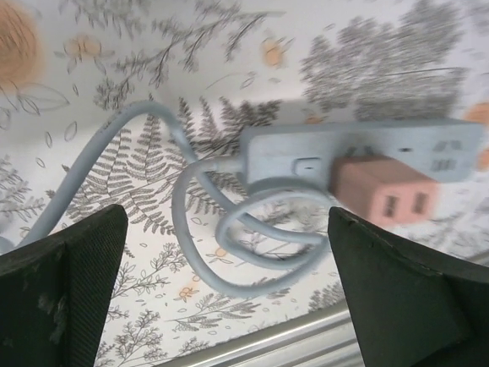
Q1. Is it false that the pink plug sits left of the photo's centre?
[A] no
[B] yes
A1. B

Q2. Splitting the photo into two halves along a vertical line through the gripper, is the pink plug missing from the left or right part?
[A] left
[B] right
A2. A

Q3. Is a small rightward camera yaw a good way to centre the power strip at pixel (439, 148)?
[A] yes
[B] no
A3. A

